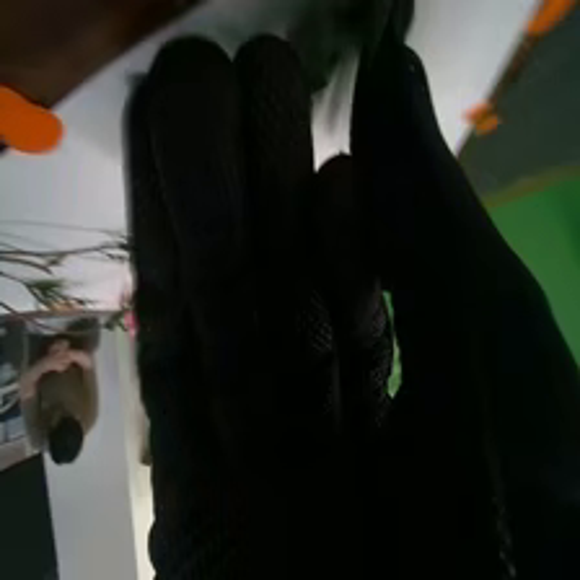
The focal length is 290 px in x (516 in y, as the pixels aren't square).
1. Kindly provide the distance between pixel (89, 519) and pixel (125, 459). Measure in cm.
49 cm
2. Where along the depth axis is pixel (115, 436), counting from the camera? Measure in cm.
282 cm
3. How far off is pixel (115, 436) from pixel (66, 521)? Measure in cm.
69 cm
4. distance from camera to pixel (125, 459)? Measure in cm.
280 cm
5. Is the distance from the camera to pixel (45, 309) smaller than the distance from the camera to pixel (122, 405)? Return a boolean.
True
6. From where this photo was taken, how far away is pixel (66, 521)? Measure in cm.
284 cm
